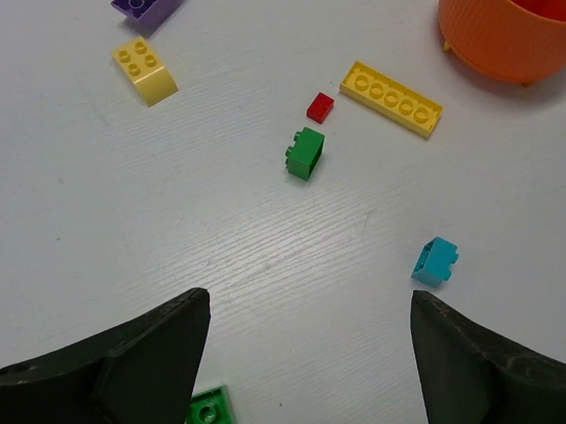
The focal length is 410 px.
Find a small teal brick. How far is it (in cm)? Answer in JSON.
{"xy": [439, 255], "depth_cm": 32.5}
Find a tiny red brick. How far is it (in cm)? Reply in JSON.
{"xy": [322, 103], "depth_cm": 37.3}
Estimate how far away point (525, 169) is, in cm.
38.5
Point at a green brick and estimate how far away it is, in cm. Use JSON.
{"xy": [210, 418], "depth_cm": 29.5}
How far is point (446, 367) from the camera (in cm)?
10.4
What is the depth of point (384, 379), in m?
0.328
